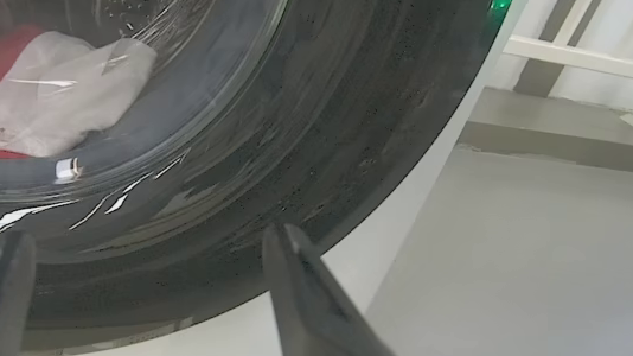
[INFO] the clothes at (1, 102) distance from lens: 14 inches.
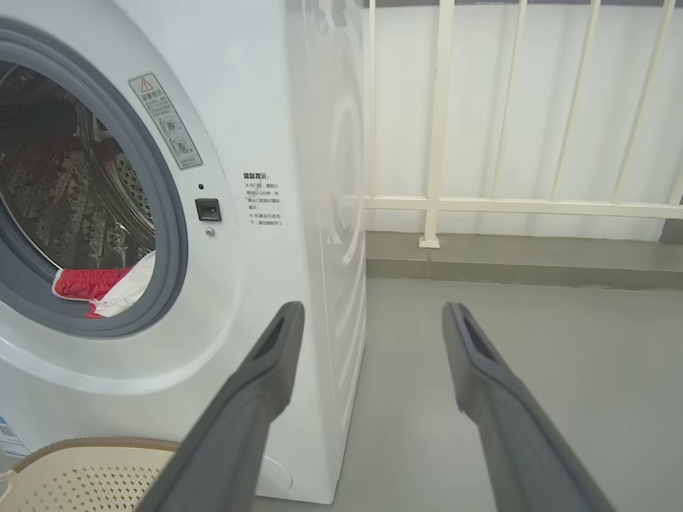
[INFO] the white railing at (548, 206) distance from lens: 47 inches.
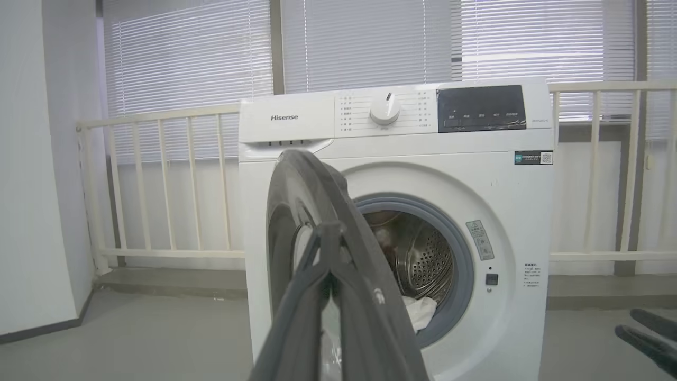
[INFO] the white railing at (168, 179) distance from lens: 62 inches.
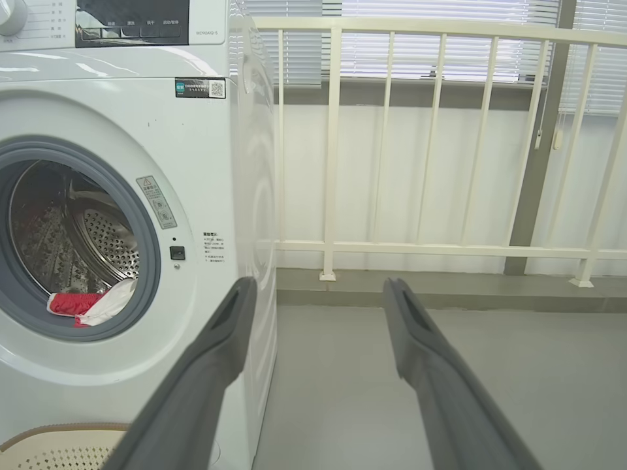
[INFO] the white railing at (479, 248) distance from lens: 59 inches.
